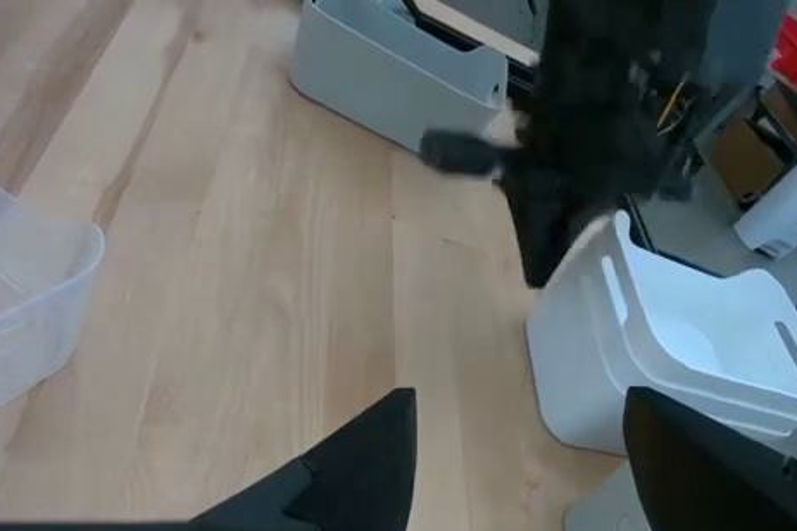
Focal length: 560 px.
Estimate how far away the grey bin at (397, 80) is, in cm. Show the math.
Physical size ≈ 17.8 cm
Edge pixels: (297, 37), (494, 116)
Apparent size = √((494 − 297)² + (116 − 37)²) = 212 px
Distance = focal length × physical size / apparent size = 560 × 17.8 / 212 = 47.0 cm
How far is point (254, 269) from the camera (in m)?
0.365
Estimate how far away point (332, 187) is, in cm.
44.9
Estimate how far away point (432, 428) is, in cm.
36.1
